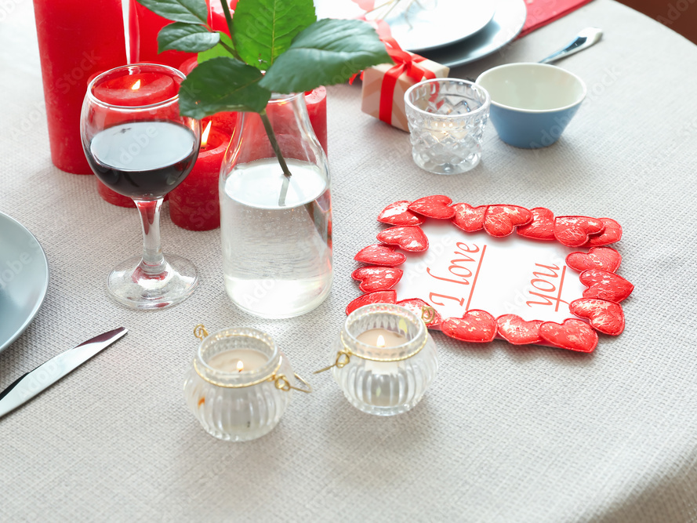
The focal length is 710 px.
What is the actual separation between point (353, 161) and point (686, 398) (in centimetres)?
51

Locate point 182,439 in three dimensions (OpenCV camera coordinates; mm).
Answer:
(-136, 146, 586)

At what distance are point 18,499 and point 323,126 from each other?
1.68 feet

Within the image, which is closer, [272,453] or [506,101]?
[272,453]

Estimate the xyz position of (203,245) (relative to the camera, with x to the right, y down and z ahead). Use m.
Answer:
(-0.16, -0.02, 0.81)

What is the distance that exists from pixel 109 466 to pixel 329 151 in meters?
0.54

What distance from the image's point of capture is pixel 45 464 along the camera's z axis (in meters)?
0.57

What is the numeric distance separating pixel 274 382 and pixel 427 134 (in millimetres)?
453

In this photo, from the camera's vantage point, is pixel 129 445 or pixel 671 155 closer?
pixel 129 445

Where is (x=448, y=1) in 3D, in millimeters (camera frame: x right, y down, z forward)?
(165, -426, 1165)

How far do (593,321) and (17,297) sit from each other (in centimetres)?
56

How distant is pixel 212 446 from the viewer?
0.58 meters

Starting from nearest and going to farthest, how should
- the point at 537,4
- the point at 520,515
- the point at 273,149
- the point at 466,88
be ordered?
the point at 520,515 < the point at 273,149 < the point at 466,88 < the point at 537,4

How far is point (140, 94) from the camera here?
720mm

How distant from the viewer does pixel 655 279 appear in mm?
742

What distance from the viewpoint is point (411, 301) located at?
71 cm

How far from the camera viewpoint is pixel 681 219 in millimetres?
831

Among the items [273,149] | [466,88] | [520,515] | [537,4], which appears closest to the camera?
[520,515]

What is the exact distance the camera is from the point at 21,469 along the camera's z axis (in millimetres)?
563

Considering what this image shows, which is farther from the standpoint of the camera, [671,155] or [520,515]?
[671,155]

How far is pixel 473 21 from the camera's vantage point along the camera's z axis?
3.64 feet

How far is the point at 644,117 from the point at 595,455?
623mm

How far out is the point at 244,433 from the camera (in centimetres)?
57
